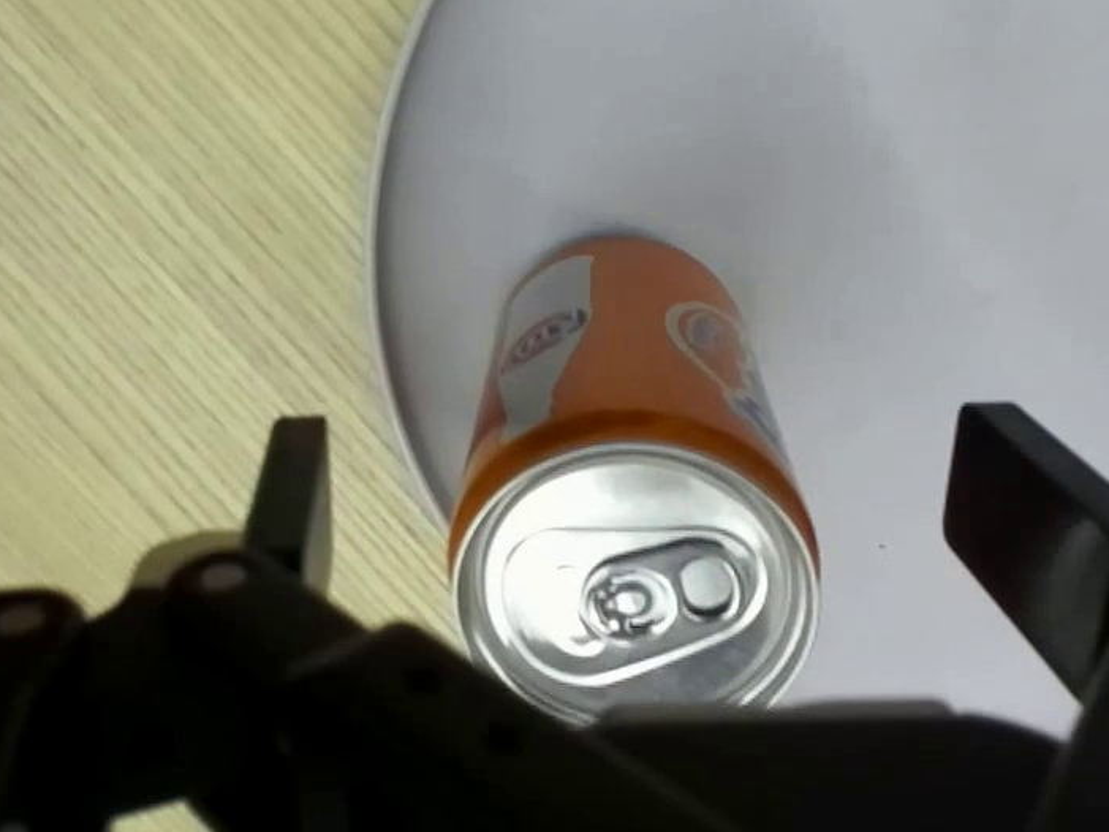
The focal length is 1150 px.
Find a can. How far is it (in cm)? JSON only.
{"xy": [635, 557], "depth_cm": 17.0}
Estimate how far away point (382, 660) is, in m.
0.093
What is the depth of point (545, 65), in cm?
24.5
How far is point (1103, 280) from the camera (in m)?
0.251
